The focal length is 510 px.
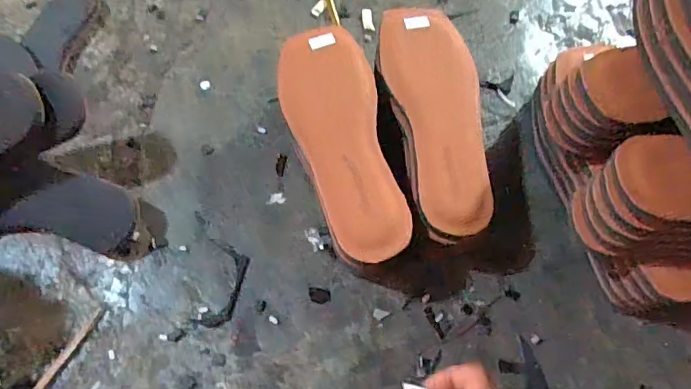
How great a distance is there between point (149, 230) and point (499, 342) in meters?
0.352

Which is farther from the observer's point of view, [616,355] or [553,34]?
[553,34]

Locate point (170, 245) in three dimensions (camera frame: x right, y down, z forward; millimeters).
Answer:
(-170, 50, 494)

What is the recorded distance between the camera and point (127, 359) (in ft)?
1.485

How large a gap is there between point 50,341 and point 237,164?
0.237 m

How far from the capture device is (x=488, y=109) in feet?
1.867

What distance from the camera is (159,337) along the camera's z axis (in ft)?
1.508

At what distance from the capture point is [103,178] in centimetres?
51.8

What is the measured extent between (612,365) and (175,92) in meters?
0.525

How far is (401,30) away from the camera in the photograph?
19.46 inches

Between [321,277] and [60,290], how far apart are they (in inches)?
9.71

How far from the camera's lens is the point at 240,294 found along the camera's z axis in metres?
0.476

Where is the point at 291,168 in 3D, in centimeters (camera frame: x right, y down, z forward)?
(-5.6, -2.7, 52.7)

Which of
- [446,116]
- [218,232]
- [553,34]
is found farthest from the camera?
[553,34]

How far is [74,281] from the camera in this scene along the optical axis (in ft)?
1.577

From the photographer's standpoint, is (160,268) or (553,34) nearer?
(160,268)

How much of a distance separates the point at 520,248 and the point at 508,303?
55 mm

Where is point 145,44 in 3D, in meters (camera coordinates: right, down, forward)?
(-0.239, -0.180, 0.605)

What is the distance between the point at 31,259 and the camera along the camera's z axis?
0.489m

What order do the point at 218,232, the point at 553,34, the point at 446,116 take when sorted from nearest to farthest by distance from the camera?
1. the point at 446,116
2. the point at 218,232
3. the point at 553,34

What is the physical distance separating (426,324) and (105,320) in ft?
0.970

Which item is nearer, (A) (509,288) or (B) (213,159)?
(A) (509,288)

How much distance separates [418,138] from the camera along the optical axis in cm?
45.3
